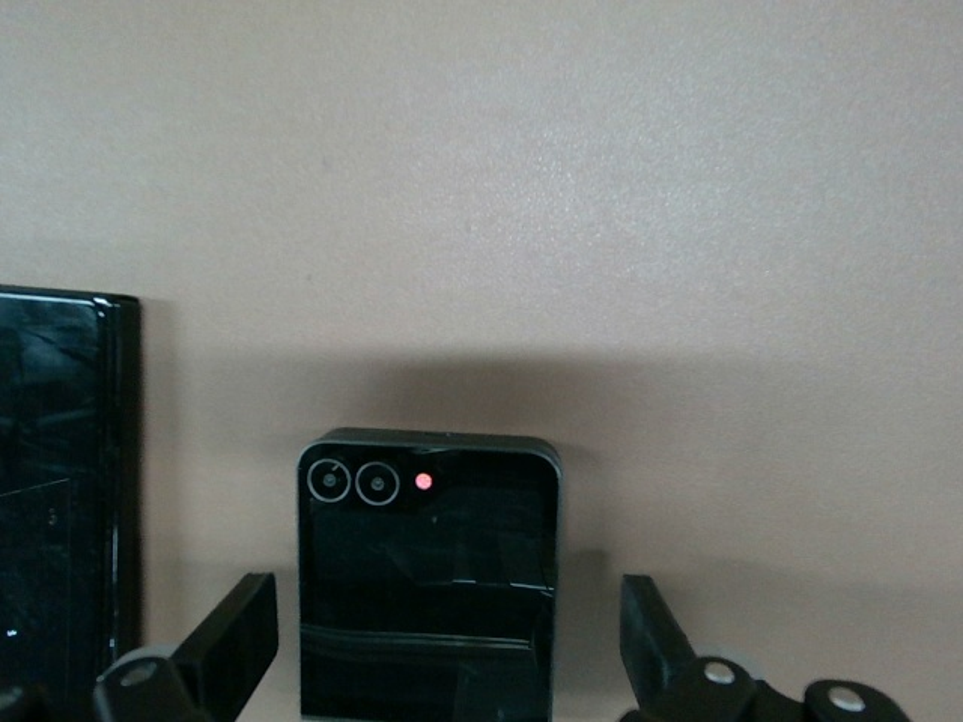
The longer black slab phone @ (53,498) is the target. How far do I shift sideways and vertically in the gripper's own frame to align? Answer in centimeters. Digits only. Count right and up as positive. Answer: (-11.5, 2.4)
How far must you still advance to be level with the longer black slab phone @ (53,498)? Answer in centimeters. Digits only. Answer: 0.5
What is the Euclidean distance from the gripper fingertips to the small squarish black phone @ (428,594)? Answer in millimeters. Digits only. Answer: 10
